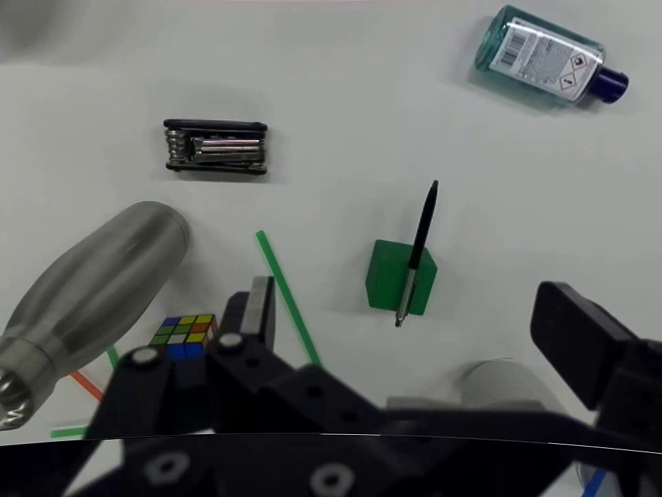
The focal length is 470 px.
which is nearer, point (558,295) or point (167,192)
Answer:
Should be point (558,295).
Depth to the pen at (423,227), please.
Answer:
I'd say 39.8 centimeters.
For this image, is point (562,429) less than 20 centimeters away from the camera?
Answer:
yes
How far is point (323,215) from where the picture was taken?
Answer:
About 44.9 centimeters.
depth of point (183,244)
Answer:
It's roughly 43.3 centimeters from the lens.
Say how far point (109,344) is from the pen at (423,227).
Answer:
Around 25.5 centimeters.
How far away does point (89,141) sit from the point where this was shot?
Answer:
42.1 centimeters from the camera.
